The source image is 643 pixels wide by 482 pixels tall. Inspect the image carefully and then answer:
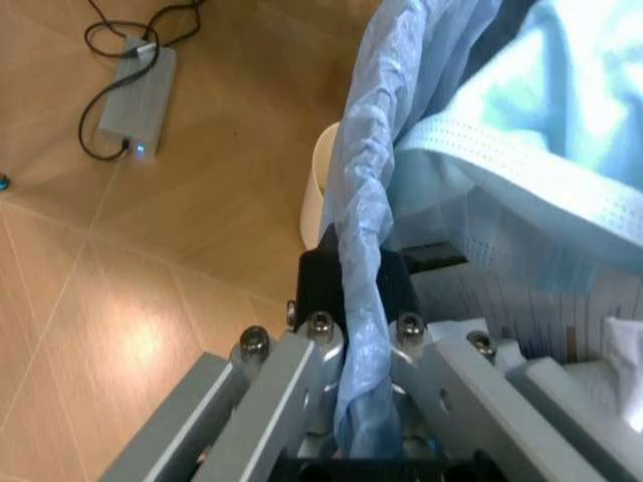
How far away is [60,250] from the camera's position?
0.786m

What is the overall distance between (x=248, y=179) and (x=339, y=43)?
570mm

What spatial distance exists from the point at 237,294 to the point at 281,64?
62.6 centimetres

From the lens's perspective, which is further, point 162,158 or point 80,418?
point 162,158

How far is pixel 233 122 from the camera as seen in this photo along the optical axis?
101.5 centimetres

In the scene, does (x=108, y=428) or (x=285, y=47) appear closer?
(x=108, y=428)

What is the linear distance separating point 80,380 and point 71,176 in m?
0.388

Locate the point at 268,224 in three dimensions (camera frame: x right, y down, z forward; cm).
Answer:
(-14.8, -4.4, 95.8)

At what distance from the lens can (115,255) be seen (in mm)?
817

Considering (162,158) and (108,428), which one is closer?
(108,428)

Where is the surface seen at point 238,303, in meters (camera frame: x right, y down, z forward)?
(-0.215, 0.118, 0.874)

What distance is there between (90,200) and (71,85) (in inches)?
10.71

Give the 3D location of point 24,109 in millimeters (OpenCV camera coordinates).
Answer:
(-766, -263, 849)

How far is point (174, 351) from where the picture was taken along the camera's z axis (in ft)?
2.617

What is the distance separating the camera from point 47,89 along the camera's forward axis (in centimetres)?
88.0

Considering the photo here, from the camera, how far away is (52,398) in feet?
2.315

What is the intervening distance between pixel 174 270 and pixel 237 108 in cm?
43.0

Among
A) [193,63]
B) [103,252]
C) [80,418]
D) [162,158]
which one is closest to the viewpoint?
[80,418]

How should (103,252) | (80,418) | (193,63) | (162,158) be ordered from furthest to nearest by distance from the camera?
1. (193,63)
2. (162,158)
3. (103,252)
4. (80,418)

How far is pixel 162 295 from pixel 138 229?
0.148m

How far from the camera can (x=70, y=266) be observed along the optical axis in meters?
0.782

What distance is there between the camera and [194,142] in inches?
37.78

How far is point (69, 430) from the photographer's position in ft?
2.293
